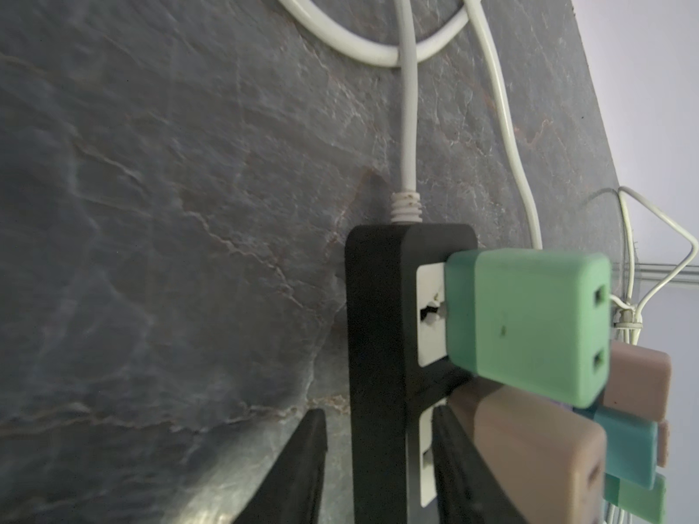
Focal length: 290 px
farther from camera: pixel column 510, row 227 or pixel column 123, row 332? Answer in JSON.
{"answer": "pixel column 510, row 227"}
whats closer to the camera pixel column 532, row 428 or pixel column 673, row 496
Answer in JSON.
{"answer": "pixel column 532, row 428"}
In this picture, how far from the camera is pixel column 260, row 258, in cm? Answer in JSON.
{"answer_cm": 10.0}
